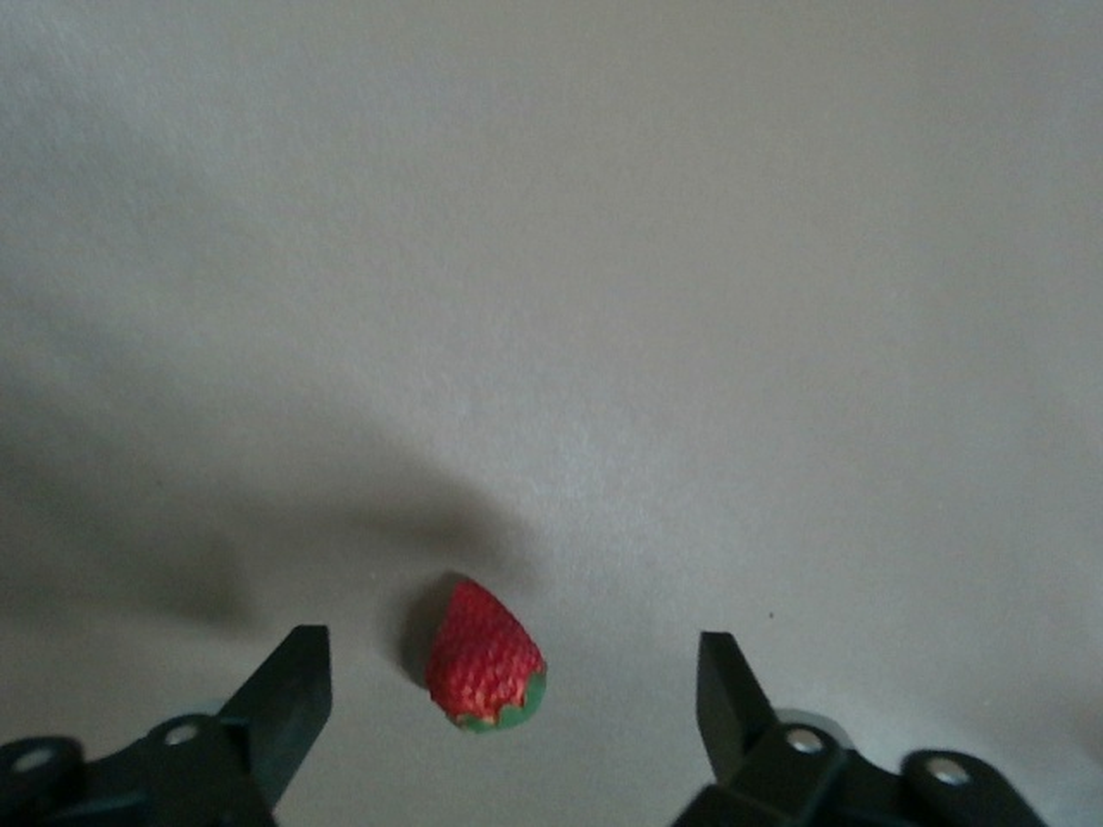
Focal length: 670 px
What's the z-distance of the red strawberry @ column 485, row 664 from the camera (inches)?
6.8

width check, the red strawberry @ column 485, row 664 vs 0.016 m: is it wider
Yep.

